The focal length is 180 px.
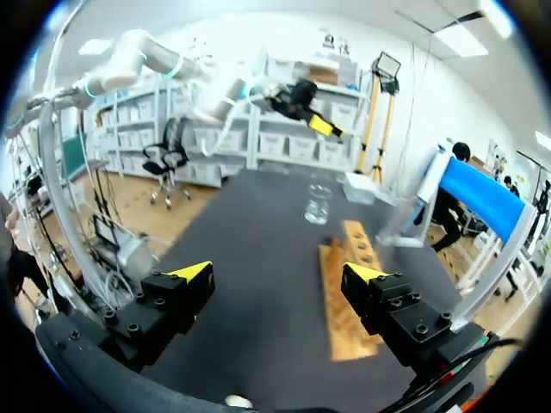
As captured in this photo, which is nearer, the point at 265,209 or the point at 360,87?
the point at 265,209

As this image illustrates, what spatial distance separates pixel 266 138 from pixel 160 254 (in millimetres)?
1497

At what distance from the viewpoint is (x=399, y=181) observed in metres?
2.288

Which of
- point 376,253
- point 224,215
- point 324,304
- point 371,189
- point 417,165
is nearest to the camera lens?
point 324,304

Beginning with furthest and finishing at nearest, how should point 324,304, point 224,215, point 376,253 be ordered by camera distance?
1. point 224,215
2. point 376,253
3. point 324,304

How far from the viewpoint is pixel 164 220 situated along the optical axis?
1562 millimetres

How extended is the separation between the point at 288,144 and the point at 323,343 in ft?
6.338

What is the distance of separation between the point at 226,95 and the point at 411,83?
2705mm

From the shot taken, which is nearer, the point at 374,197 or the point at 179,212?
the point at 374,197

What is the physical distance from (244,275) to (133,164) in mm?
3122

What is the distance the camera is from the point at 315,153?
1949 millimetres

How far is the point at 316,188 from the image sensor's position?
481mm

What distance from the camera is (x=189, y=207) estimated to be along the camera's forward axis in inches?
71.95

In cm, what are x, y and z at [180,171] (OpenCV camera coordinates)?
(-132.6, -39.5, 217.1)

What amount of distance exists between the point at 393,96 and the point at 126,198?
11.517ft

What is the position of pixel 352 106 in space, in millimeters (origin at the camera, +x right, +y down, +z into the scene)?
(927, -1195, 1936)

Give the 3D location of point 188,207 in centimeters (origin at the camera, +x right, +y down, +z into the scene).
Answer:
(-98.7, 7.5, 182.4)

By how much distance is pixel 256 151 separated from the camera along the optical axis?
1929 mm

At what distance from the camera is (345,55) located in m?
1.665

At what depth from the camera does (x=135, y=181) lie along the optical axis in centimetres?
226.6

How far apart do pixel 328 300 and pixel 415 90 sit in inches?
113.55

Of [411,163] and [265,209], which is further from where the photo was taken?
[411,163]

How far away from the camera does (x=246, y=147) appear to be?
78.57 inches
